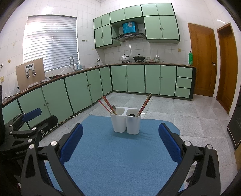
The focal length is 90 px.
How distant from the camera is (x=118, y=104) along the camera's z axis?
190.2 cm

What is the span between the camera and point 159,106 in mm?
1654

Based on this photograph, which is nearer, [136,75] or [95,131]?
[95,131]

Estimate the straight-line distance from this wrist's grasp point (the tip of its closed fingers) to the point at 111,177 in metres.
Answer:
0.286

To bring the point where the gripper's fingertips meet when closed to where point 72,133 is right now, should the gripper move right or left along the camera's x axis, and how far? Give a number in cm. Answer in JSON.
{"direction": "left", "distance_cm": 5.3}

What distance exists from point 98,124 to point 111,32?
242.9 centimetres

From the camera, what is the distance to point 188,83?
1.578 metres

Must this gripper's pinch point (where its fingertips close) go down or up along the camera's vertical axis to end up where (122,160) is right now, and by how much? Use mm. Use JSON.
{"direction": "down", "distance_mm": 221}

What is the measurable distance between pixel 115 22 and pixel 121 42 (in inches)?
28.07

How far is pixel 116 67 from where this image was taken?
89.88 inches

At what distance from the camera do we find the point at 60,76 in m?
1.292

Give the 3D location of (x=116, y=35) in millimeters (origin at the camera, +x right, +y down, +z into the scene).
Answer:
(-127, -1840, 2214)

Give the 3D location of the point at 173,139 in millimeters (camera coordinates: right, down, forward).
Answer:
(55, 42, 77)

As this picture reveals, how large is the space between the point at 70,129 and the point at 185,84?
2.381 meters

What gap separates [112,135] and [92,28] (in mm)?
2989

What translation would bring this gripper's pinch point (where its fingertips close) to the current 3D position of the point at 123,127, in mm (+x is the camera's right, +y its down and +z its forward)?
(12, 113, 336)

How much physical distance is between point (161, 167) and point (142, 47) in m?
2.639

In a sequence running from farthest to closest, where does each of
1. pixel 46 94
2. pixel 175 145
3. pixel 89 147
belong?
pixel 46 94 > pixel 89 147 > pixel 175 145

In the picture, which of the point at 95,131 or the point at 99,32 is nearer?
the point at 95,131

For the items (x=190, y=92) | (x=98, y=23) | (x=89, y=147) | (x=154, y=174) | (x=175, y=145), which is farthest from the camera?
(x=98, y=23)

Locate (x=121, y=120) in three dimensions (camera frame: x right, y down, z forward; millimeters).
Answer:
(4, 108, 441)

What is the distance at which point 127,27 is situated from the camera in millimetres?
1923

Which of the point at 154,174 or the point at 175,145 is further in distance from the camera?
the point at 154,174

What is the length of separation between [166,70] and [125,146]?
1847 mm

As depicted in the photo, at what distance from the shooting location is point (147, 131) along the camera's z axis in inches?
18.25

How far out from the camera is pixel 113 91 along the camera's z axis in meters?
2.640

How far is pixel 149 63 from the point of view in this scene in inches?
73.52
